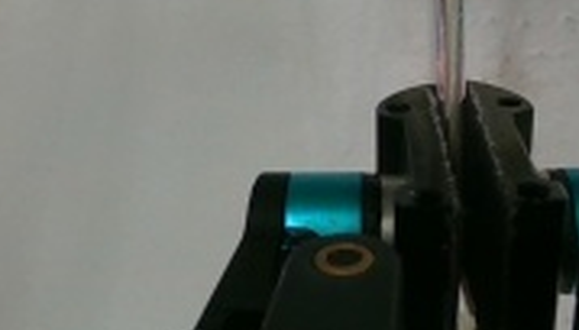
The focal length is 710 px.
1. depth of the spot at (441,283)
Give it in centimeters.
Roughly 8.2 cm from the viewpoint.
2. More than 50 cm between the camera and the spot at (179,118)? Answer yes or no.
no
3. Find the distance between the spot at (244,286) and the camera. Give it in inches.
Estimated at 3.1 in.
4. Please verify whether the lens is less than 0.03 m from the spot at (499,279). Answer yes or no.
no
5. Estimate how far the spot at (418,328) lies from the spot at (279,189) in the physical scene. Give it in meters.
Roughly 0.023 m in a straight line.
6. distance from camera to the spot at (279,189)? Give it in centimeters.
Roughly 8.6 cm from the viewpoint.
